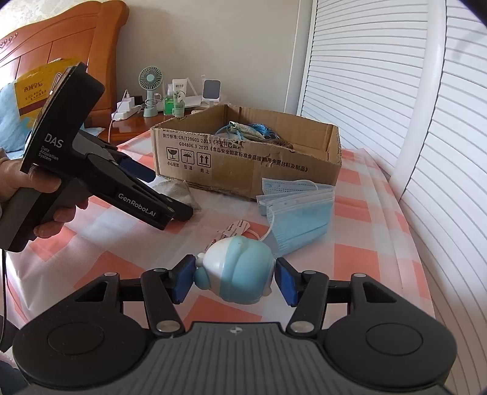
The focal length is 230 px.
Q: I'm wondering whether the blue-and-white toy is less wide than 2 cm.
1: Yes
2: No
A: 2: No
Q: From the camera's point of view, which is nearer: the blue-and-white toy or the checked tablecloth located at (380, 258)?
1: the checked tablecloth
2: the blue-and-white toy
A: 2: the blue-and-white toy
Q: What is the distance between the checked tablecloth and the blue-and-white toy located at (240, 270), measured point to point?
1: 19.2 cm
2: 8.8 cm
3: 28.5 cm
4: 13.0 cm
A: 1: 19.2 cm
